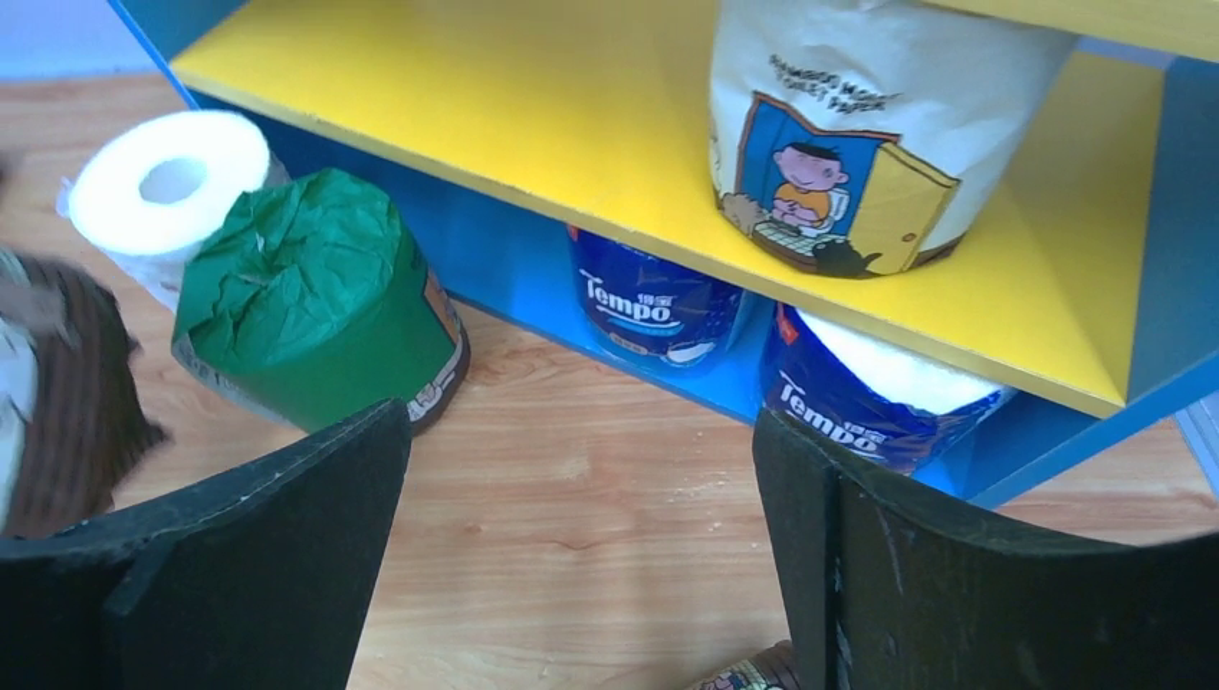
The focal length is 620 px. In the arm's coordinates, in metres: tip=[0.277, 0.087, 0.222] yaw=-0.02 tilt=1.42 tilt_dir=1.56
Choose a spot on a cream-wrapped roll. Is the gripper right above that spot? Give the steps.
Cream-wrapped roll: pixel (154, 193)
Spot straight below the gripper: (617, 577)
Error right in the picture ≈ -0.255 m
Error up in the picture ≈ 0.186 m
Picture right, in the arm's axes = (cos(yaw), sin(yaw)) = (cos(-0.02), sin(-0.02)) = (1.000, -0.020)
Picture up, in the arm's axes = (-sin(yaw), cos(yaw)) = (0.020, 1.000)
Move = error right * picture right + error up * picture up = -0.255 * (1.000, -0.020) + 0.186 * (0.020, 1.000) = (-0.251, 0.191) m
Target = tip + move = (0.277, 0.087) + (-0.251, 0.191) = (0.026, 0.278) m
Distance to move = sqrt((-0.251)^2 + 0.191^2) = 0.315 m
Lined up (within 0.02 m)? 0.315 >= 0.02, so no
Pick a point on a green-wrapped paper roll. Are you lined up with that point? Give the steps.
Green-wrapped paper roll: pixel (319, 319)
Spot straight below the gripper: (617, 577)
Error right in the picture ≈ -0.131 m
Error up in the picture ≈ 0.091 m
Picture right, in the arm's axes = (cos(yaw), sin(yaw)) = (cos(-0.02), sin(-0.02)) = (1.000, -0.020)
Picture up, in the arm's axes = (-sin(yaw), cos(yaw)) = (0.020, 1.000)
Move = error right * picture right + error up * picture up = -0.131 * (1.000, -0.020) + 0.091 * (0.020, 1.000) = (-0.129, 0.094) m
Target = tip + move = (0.277, 0.087) + (-0.129, 0.094) = (0.148, 0.181) m
Distance to move = sqrt((-0.129)^2 + 0.094^2) = 0.160 m
Lined up (within 0.02 m)? 0.160 >= 0.02, so no
